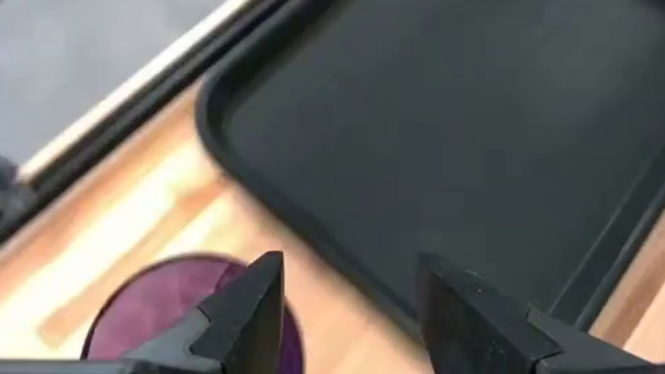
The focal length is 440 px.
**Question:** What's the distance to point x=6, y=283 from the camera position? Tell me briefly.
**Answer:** Its depth is about 32.4 centimeters.

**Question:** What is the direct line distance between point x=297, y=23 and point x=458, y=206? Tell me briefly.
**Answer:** roughly 22.3 centimeters

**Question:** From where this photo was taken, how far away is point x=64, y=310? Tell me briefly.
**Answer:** I'd estimate 32.0 centimeters.

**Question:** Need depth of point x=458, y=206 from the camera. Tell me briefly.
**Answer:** Around 36.7 centimeters.

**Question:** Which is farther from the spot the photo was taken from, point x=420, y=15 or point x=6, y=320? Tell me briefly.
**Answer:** Point x=420, y=15 lies farther out.

